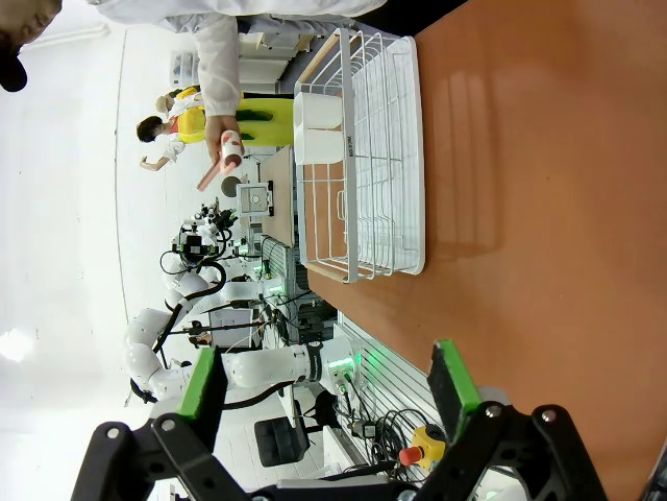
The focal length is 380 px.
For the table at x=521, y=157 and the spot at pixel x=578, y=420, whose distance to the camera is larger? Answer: The table at x=521, y=157.
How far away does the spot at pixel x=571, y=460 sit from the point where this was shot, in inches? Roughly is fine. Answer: 3 in.
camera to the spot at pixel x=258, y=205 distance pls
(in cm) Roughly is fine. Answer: 261 cm.
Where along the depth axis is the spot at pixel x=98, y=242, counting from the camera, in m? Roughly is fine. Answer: 3.70 m.
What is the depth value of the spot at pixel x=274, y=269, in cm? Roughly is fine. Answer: 253 cm.
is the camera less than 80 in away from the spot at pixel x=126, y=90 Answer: No.
